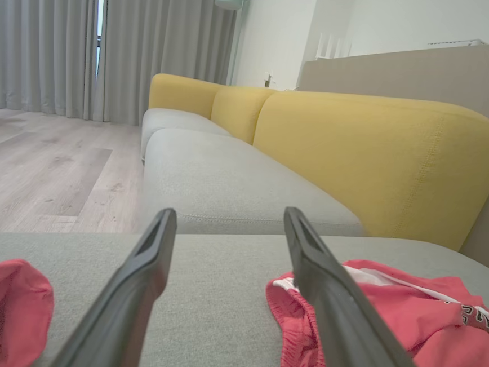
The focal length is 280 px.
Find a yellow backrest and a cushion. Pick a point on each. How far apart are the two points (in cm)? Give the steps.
Yellow backrest: pixel (401, 155), depth ≈ 71.7 cm
Cushion: pixel (229, 189), depth ≈ 69.7 cm
Gap across the image ≈ 46.2 cm
Depth gap = 71.7 - 69.7 = 2.0 cm
Total distance = sqrt(gap across the image^2 + depth gap^2) = sqrt(46.2^2 + 2.0^2) = 46.2 cm
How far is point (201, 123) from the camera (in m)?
1.982
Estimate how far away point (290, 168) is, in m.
1.220
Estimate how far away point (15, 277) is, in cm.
17.3
